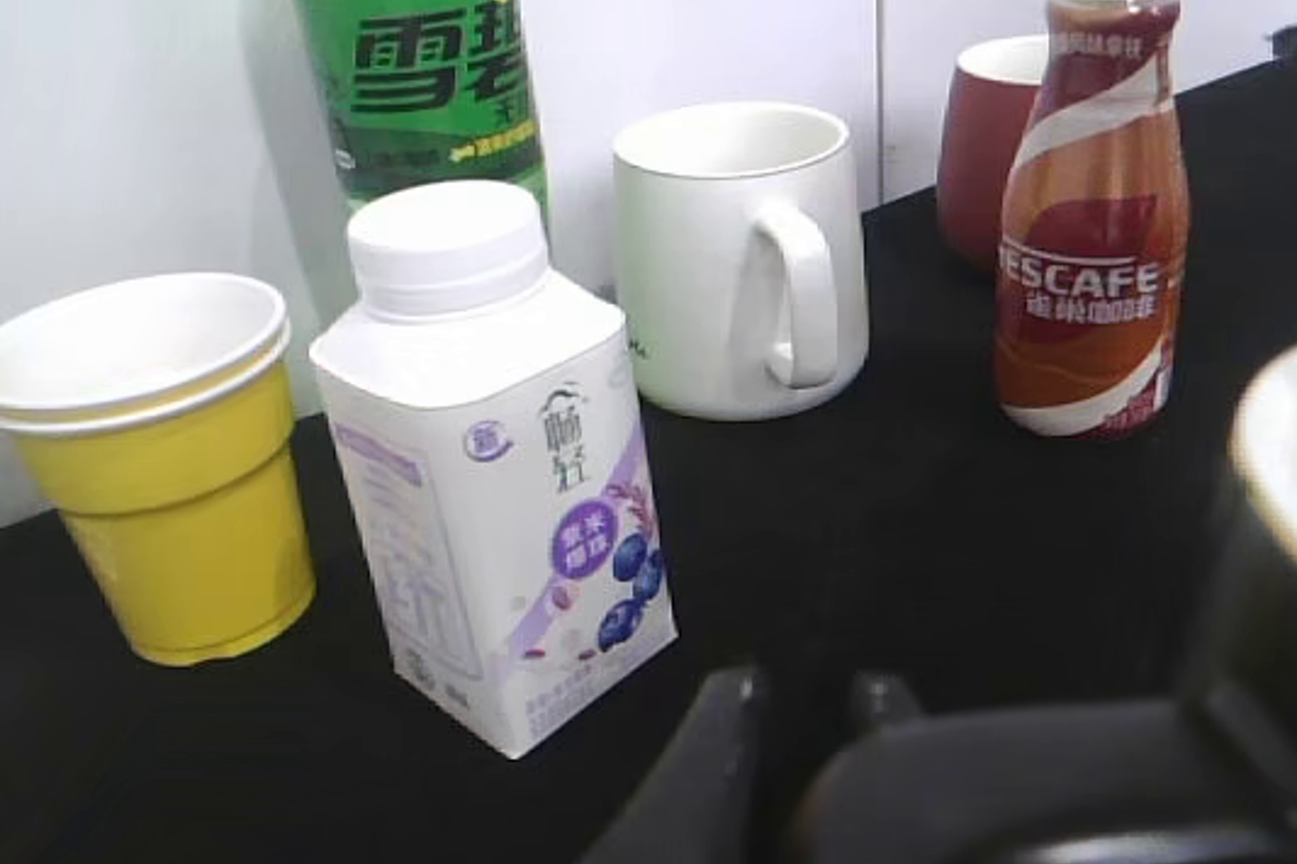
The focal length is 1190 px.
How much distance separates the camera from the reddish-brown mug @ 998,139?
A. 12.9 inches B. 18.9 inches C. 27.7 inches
B.
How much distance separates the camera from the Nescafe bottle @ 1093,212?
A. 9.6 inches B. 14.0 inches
B.
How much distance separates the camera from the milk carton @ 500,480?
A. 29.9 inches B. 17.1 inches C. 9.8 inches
C.
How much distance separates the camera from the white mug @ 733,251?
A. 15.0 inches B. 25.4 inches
A.
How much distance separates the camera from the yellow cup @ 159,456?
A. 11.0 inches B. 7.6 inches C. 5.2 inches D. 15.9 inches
A.
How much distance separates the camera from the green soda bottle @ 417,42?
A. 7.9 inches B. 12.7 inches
B.
